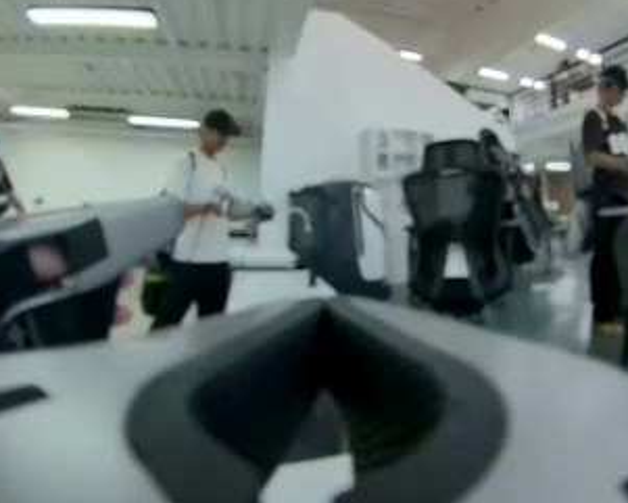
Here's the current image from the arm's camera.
**Give the depth of pixel column 428, row 30 relative to the camera. I need it in feet. Just the number.**
22.0

**Give the depth of pixel column 59, row 55 relative to the camera. I need it in feet. Just the number.**
8.3

**Give the depth of pixel column 82, row 134 relative to the camera. I need it in feet. Just the number.**
15.1

**Give the depth of pixel column 282, row 55 relative to the camera. I need it in feet. Just the number.**
8.9

**Give the depth of pixel column 618, row 138 relative to the camera. I need it in feet. Just the number.**
4.3

**Give the depth of pixel column 451, row 186 relative to the camera. I need it in feet. Just the number.**
4.7

